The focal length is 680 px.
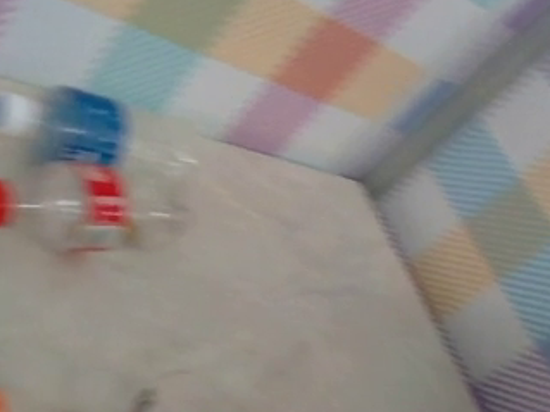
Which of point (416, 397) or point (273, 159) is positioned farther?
point (273, 159)

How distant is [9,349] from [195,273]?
18.7 centimetres

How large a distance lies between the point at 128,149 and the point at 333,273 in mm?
274

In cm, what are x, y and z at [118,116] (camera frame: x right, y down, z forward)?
(-11.8, -6.6, 51.6)

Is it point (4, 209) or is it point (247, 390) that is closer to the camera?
point (4, 209)

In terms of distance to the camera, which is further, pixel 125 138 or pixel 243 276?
pixel 243 276

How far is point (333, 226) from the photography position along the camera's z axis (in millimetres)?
770

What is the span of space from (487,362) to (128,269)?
1.524 feet

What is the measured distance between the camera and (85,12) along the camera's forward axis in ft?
1.844

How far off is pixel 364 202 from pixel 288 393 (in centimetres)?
37.7

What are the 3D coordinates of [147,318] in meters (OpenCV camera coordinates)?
(-0.093, 0.082, 0.492)

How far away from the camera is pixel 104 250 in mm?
508

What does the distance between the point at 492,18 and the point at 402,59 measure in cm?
10.8

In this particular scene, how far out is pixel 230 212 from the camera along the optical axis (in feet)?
2.138

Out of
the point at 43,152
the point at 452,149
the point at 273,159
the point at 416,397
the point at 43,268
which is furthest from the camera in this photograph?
the point at 452,149

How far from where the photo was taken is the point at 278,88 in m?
0.719

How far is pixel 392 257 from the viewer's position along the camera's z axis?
818mm

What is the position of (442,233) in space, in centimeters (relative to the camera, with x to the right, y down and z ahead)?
(20.9, 3.5, 84.8)

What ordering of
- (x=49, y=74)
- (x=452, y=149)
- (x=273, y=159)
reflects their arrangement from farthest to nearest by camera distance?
1. (x=452, y=149)
2. (x=273, y=159)
3. (x=49, y=74)

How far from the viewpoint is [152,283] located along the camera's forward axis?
52.0 centimetres

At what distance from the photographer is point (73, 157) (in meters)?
0.497

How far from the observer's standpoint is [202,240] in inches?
23.39

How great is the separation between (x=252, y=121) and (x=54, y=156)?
284mm
